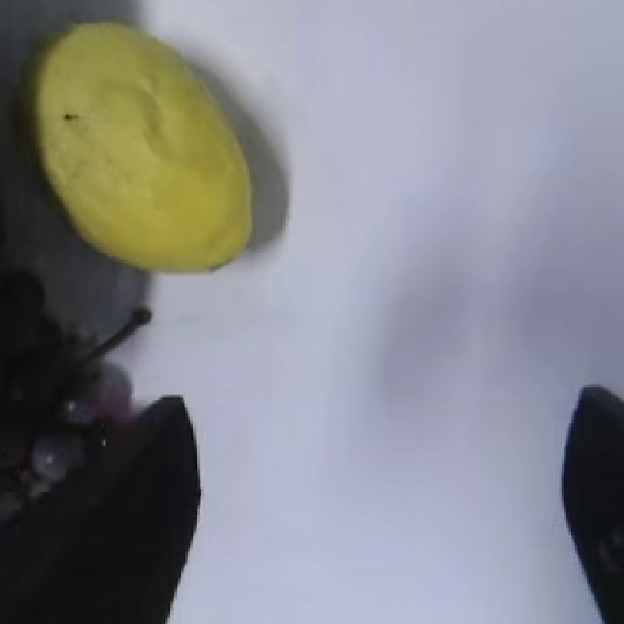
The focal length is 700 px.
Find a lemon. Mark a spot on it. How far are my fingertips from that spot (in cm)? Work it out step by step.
Where the fingertips would meet: pixel (384, 452), depth ≈ 12.1 cm
Lemon: pixel (141, 147), depth ≈ 19.5 cm
Ahead = object depth - fingertip depth = 19.5 - 12.1 = 7.4 cm
Right of the fingertips ≈ -6.8 cm
Down from the fingertips ≈ -6.9 cm
Straight-line distance = √(ahead² + right² + down²) = √(7.4² + (-6.8)² + (-6.9)²) = 12.2 cm
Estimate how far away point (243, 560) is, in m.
0.30
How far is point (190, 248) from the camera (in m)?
0.21
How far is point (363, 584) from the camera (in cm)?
30.7
